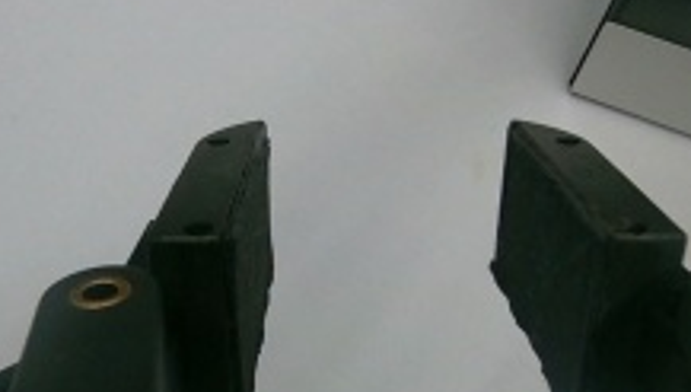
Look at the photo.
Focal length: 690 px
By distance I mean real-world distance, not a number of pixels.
Compute the norm of the vector from pixel (205,164) to pixel (265,14).

16.9 cm

Camera-to-pixel (90,58) range?

24.0 cm

From the camera, how far is pixel (208,387)?

8.5 cm

Distance, pixel (313,106) to pixel (657,39)?

11.3 cm

what is distance of pixel (657,39) to the camera

22.0 cm

Pixel (278,23) — depth?

25.5 cm

Distance of pixel (205,164) from the lens?

10.1 cm

